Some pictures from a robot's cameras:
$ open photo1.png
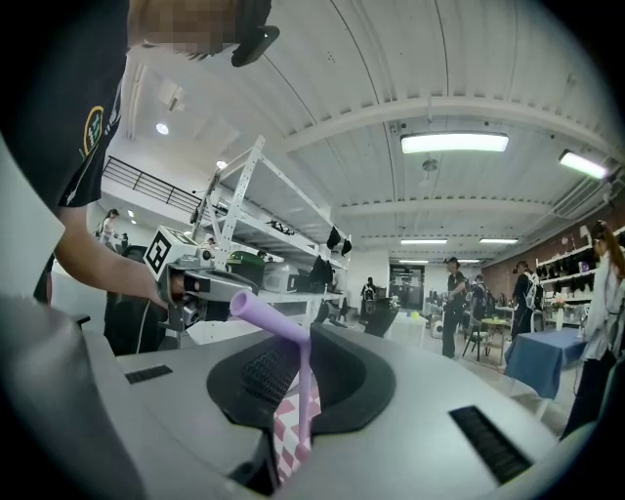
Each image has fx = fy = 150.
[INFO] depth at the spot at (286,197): 128 centimeters
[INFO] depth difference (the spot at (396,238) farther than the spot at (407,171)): 235 centimeters
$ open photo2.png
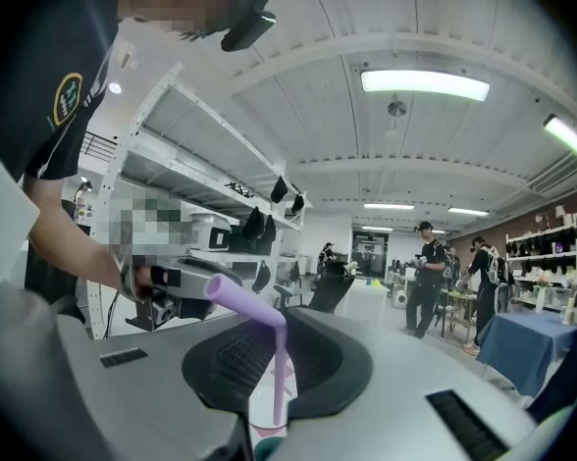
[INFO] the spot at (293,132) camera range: 208 centimeters
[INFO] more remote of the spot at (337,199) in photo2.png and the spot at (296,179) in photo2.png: The spot at (337,199) in photo2.png
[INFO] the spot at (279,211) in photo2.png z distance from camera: 240 centimeters
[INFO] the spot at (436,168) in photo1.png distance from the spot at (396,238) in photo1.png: 325 centimeters
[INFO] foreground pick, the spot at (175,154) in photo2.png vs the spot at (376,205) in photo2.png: The spot at (175,154) in photo2.png
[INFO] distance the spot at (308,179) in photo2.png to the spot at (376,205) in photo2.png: 173 centimeters
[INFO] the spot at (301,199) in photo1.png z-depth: 128 centimeters
